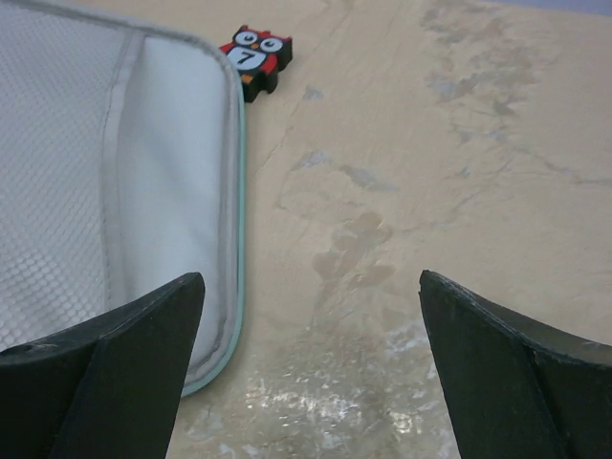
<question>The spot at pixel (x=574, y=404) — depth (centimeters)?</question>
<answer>6.1</answer>
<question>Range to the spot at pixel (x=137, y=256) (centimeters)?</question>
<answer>19.0</answer>
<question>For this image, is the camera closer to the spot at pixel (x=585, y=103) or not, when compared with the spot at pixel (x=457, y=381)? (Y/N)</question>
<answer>N</answer>
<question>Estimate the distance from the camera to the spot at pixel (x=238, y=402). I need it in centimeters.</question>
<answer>18.8</answer>
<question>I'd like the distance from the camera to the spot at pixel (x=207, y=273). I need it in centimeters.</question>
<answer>20.5</answer>
